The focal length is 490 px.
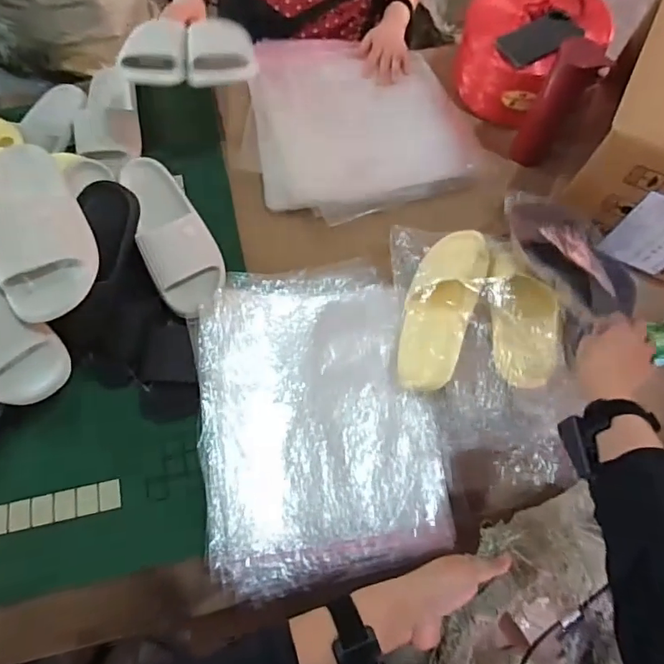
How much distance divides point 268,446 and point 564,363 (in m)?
0.411

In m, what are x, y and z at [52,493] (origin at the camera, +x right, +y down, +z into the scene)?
(-0.384, 0.221, 0.671)

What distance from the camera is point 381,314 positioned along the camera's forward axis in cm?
76.4

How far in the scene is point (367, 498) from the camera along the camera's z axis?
0.675 metres

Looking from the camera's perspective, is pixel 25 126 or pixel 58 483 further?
pixel 25 126

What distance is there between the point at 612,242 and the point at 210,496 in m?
0.723

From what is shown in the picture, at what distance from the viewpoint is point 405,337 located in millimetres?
718

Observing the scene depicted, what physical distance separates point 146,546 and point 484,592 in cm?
44.6

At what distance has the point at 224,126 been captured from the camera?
90.3 cm

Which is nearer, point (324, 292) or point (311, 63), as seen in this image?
point (324, 292)

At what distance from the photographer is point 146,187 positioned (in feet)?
2.370

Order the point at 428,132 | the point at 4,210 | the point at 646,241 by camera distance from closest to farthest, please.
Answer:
the point at 4,210
the point at 646,241
the point at 428,132

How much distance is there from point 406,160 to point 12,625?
890 mm

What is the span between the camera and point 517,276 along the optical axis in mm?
679

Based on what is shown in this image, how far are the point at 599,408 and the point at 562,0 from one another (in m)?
0.804

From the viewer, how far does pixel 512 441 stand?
2.416 feet

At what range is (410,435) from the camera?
0.696 meters

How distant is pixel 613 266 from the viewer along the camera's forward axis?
705mm

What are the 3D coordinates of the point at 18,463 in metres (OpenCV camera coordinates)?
(-0.437, 0.183, 0.682)

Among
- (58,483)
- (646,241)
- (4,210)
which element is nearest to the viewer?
(4,210)

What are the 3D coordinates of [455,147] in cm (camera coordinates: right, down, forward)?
(21.9, -32.9, 87.8)

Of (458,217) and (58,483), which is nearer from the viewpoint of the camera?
(58,483)

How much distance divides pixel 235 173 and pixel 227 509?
0.560 m
